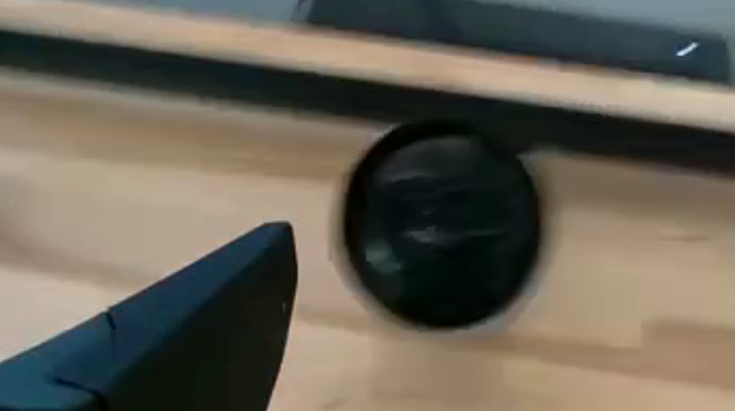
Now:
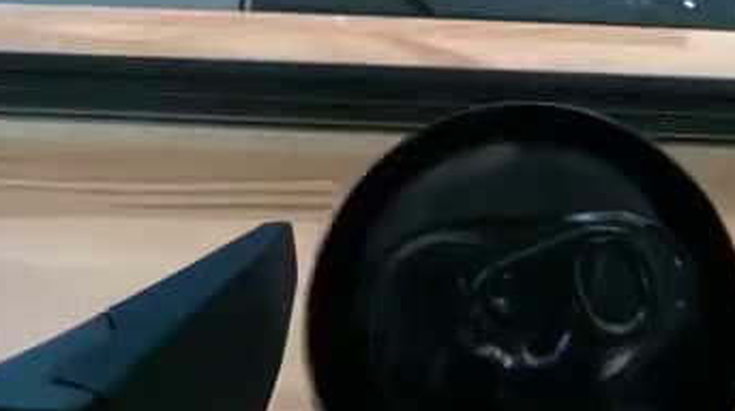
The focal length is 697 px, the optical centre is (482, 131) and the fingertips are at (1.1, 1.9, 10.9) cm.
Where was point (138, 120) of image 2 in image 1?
[223, 104]
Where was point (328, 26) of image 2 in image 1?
[368, 48]
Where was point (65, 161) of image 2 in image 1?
[169, 127]
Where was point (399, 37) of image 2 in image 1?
[424, 62]
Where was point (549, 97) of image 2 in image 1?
[547, 119]
